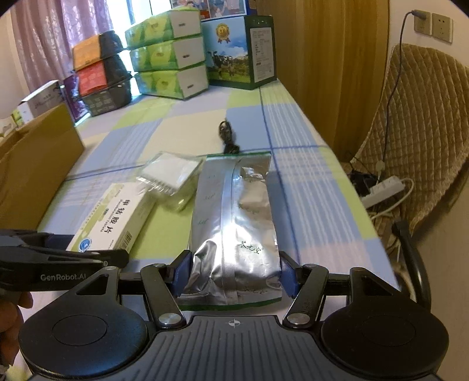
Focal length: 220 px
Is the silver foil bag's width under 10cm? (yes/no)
Yes.
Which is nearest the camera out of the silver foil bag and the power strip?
The silver foil bag.
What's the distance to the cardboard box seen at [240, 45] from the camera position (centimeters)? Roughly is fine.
43cm.
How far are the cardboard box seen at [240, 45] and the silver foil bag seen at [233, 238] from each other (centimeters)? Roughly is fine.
50cm.
